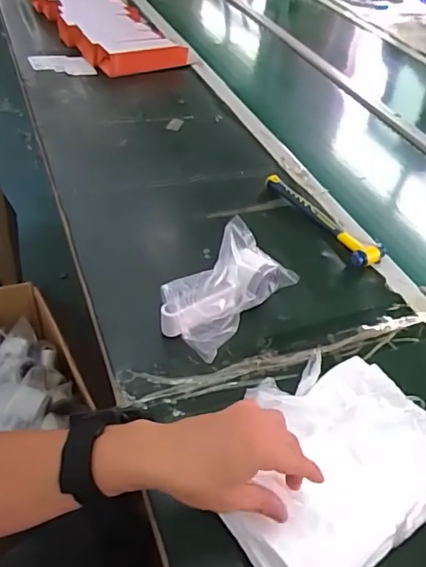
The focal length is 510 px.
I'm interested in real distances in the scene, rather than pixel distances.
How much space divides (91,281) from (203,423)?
358 mm

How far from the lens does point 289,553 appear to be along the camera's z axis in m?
0.401

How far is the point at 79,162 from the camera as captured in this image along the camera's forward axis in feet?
2.973

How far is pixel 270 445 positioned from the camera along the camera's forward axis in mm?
382

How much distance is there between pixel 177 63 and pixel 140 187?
20.20 inches

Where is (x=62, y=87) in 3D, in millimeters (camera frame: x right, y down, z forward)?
(-324, -423, 1119)

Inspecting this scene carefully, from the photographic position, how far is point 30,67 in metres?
1.172

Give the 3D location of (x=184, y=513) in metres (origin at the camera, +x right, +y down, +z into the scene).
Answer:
(-0.027, 0.217, 0.481)

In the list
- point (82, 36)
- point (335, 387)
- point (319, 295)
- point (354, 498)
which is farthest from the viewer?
point (82, 36)

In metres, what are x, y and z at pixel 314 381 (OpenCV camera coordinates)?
(0.105, 0.101, 0.523)

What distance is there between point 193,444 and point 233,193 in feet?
1.833

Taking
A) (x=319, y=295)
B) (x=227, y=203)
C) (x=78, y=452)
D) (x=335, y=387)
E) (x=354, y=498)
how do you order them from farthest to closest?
1. (x=227, y=203)
2. (x=319, y=295)
3. (x=335, y=387)
4. (x=354, y=498)
5. (x=78, y=452)

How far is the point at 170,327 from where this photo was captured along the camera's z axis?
23.97 inches

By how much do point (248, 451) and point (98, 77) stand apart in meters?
1.036

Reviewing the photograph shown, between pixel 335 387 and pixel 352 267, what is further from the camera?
pixel 352 267

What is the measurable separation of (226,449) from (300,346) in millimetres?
273

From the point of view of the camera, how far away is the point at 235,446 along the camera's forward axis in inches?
14.67

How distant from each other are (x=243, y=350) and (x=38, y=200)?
1.732 metres

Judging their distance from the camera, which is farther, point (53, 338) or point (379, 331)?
point (53, 338)

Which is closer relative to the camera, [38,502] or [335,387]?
[38,502]

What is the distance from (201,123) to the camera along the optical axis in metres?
1.044

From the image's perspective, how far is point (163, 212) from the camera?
0.828 meters

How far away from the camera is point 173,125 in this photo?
1034mm
